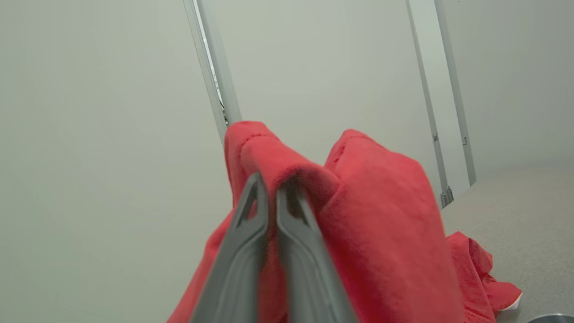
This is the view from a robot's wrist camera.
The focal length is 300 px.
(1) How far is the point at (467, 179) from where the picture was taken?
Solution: The point at (467, 179) sits about 130.5 centimeters away.
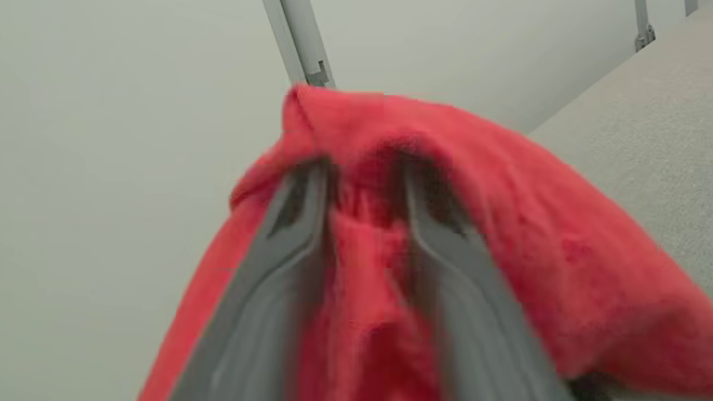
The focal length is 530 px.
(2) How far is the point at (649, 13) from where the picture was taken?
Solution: The point at (649, 13) sits about 126.5 centimeters away.
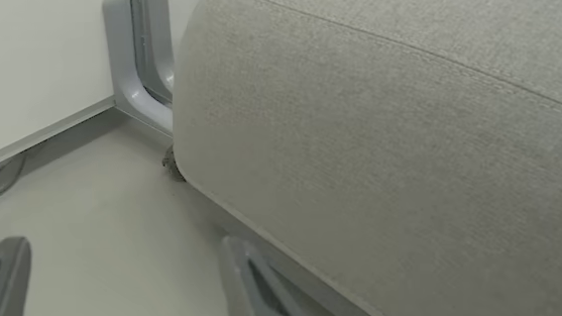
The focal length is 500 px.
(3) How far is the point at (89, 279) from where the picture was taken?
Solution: The point at (89, 279) sits about 58.9 centimeters away.
